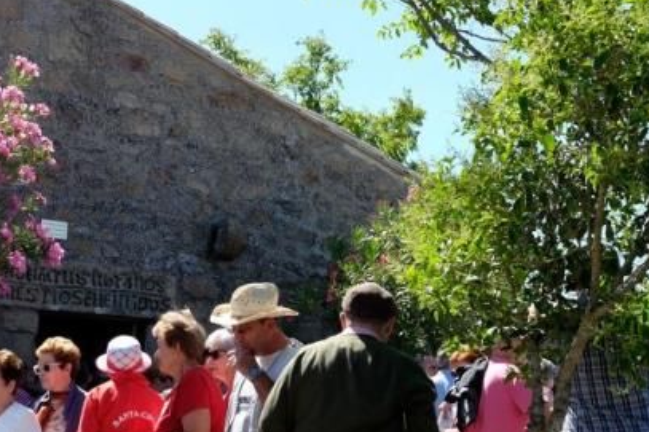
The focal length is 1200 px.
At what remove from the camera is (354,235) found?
12007 mm

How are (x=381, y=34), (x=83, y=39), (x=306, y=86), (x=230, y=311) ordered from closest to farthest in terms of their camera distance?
(x=230, y=311), (x=381, y=34), (x=83, y=39), (x=306, y=86)

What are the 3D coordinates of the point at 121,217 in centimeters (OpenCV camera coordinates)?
(-194, 1, 1148)

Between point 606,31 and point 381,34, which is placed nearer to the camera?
point 606,31

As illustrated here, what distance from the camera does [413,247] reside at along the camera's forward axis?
17.7ft

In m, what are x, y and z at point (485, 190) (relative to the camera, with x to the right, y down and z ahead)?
(0.66, -0.10, 5.13)

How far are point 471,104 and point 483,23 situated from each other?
2.98 metres

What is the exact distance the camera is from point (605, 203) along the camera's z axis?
505 centimetres

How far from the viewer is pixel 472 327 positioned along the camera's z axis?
536 cm

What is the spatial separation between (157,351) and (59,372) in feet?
2.87

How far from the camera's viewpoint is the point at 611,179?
488cm

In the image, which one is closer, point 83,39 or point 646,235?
point 646,235

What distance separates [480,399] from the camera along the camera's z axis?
23.8ft

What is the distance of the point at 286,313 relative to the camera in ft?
18.6

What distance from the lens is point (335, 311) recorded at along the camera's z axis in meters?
12.5

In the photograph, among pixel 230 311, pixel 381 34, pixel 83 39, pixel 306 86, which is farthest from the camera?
pixel 306 86

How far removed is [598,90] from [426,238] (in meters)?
0.95

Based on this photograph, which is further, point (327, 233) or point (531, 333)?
point (327, 233)

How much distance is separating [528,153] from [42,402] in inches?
136

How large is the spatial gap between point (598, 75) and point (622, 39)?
0.54ft

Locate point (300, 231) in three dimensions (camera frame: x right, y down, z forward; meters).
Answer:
(-0.26, 0.17, 12.67)

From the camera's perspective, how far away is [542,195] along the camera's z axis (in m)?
5.14

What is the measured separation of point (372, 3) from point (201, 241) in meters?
4.19
